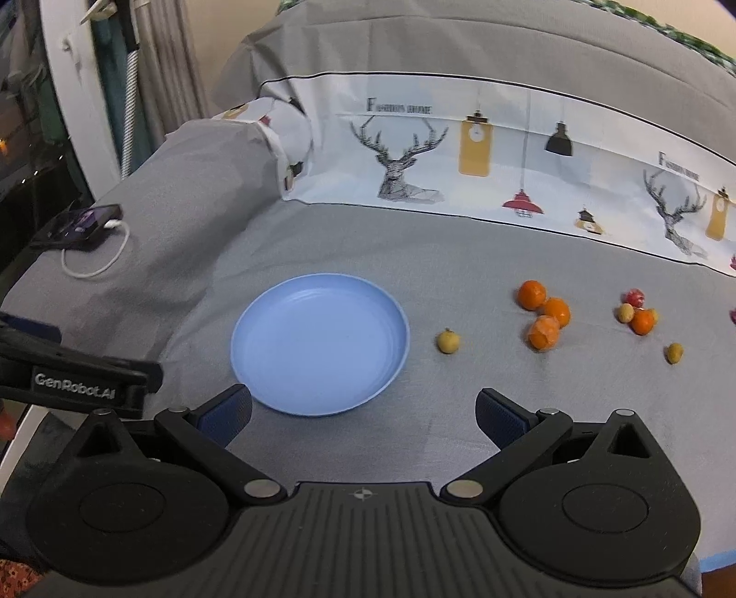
Reading the picture like a line of English text, which of the phone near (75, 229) or the red fruit near (635, 297) would you reach first?

the phone

In the picture, is moving to the phone from the centre a move away from or towards the right edge?

away from

